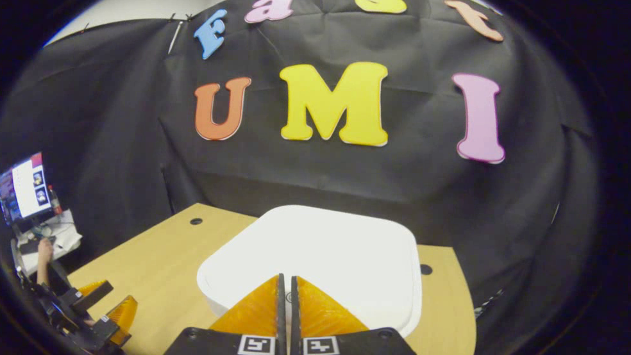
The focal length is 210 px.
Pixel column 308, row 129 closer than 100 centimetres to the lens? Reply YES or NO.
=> YES
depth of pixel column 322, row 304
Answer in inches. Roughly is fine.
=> 4 inches
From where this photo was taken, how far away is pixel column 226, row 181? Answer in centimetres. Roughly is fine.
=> 84 centimetres
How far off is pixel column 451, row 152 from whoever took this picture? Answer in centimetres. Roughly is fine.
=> 51 centimetres
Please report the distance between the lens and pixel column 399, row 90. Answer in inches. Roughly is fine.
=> 21 inches
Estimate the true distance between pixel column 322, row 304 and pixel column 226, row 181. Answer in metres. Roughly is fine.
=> 0.84 metres
